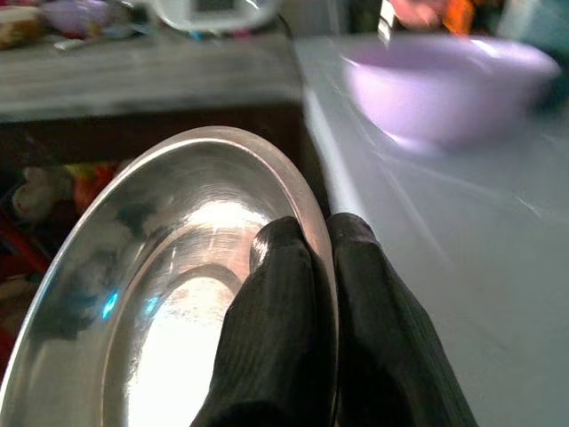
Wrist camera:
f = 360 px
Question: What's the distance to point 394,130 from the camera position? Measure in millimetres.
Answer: Point 394,130 sits about 264 mm away.

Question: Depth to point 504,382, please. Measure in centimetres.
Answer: 13 cm from the camera.

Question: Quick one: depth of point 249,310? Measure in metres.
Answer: 0.06 m from the camera.

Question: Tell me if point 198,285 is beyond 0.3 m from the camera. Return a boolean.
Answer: False

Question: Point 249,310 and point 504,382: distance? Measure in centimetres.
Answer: Roughly 11 cm in a straight line.

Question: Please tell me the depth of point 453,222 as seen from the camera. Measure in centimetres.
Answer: That's 20 cm.

